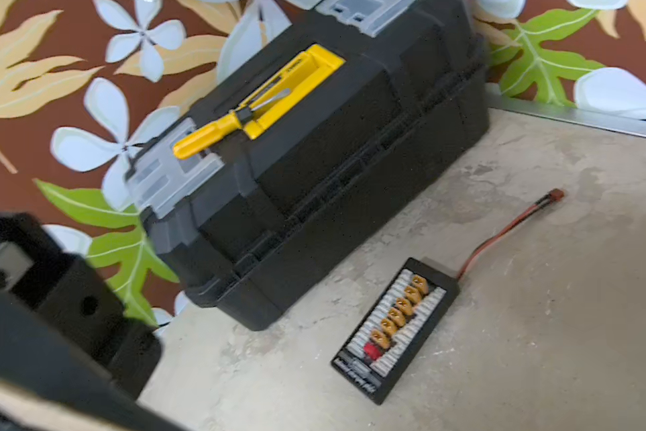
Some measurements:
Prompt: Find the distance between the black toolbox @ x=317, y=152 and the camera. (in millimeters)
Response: 453

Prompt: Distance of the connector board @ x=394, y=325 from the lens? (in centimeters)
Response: 46.6

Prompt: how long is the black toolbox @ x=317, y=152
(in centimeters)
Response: 38.5

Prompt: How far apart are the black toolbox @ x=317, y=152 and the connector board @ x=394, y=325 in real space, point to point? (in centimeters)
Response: 18.2

